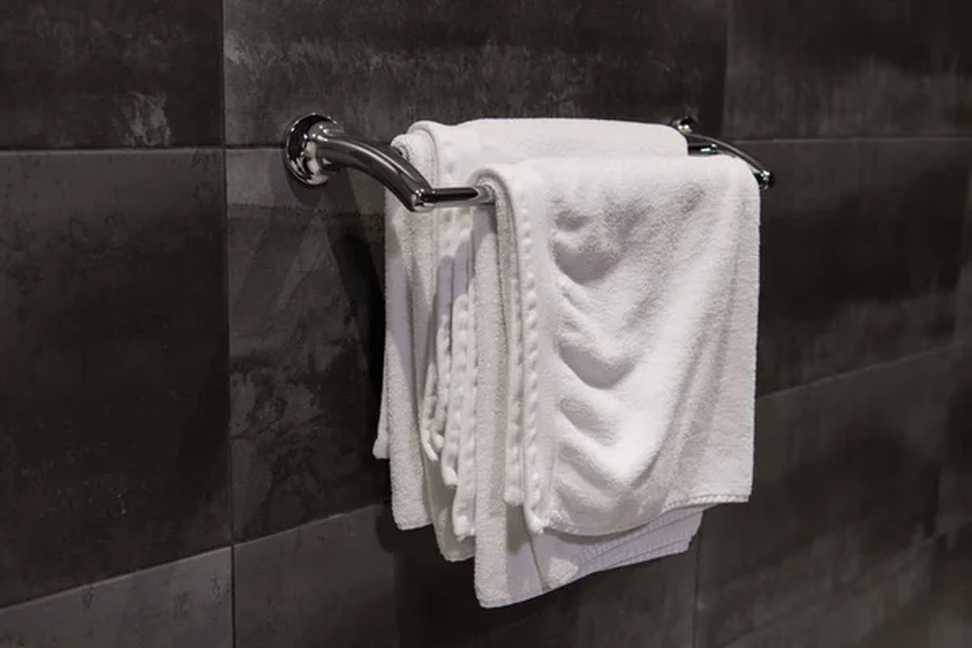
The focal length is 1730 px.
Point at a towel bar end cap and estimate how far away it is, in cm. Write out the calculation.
Position in the image: (308, 148)
Endpoints: (305, 183), (313, 114)
Apparent size = √((313 − 305)² + (183 − 114)²) = 69 px
Physical size ≈ 6.2 cm
Depth = focal length × physical size ÷ apparent size = 1730 × 6.2 ÷ 69 = 155.4 cm
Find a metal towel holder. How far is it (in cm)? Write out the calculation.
Position in the image: (410, 187)
Endpoints: (284, 162), (770, 172)
Apparent size = √((770 − 284)² + (172 − 162)²) = 486 px
Physical size ≈ 42.3 cm
Depth = focal length × physical size ÷ apparent size = 1730 × 42.3 ÷ 486 = 150.6 cm
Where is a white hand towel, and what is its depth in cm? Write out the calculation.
Position in the image: (409, 365)
Endpoints: (399, 138), (447, 559)
Apparent size = √((447 − 399)² + (559 − 138)²) = 424 px
Physical size ≈ 38.3 cm
Depth = focal length × physical size ÷ apparent size = 1730 × 38.3 ÷ 424 = 156.3 cm
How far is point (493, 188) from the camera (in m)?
1.463
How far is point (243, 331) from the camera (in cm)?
151.9
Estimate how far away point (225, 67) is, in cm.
146.8
